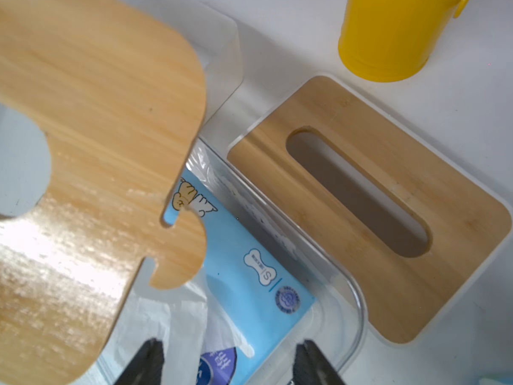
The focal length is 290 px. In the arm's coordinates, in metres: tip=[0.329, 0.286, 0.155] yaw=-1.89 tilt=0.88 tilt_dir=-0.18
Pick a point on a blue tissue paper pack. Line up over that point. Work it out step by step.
Blue tissue paper pack: at (264, 299)
Spot straight below the gripper: (246, 343)
Offset right in the image ≈ 0.011 m
Offset up in the image ≈ 0.023 m
Image right, in the arm's axes = (cos(yaw), sin(yaw)) = (cos(-1.89), sin(-1.89)) = (-0.314, -0.949)
Image up, in the arm's axes = (-sin(yaw), cos(yaw)) = (0.949, -0.314)
Move = offset right × image right + offset up × image up = 0.011 × (-0.314, -0.949) + 0.023 × (0.949, -0.314) = (0.018, -0.018) m
Goal = tip + move = (0.329, 0.286) + (0.018, -0.018) = (0.347, 0.268) m
Length of the move = √(0.018² + (-0.018)²) = 0.025 m
Lined up to begin with (within 0.02 m)? 0.025 ≥ 0.02, so no
